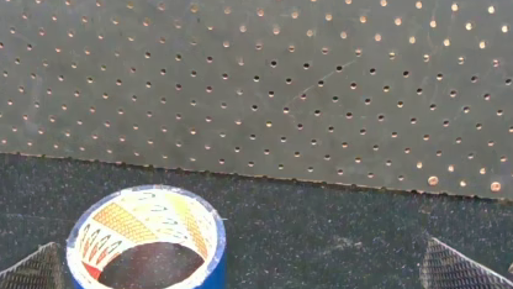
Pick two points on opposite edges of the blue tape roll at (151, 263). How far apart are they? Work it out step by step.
Actual size ~ 8.5 cm
Endpoints: (68, 263), (225, 263)
Size in the image = 225 - 68 = 157 px
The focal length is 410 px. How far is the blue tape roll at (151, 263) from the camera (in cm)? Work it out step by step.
Depth = focal length * actual size / size in the image = 410 * 8.5 / 157 = 22.2 cm
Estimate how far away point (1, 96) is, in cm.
36.2
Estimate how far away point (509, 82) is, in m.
0.299
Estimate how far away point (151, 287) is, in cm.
26.2
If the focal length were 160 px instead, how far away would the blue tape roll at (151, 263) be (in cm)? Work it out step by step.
Depth = focal length * actual size / size in the image = 160 * 8.5 / 157 = 8.7 cm
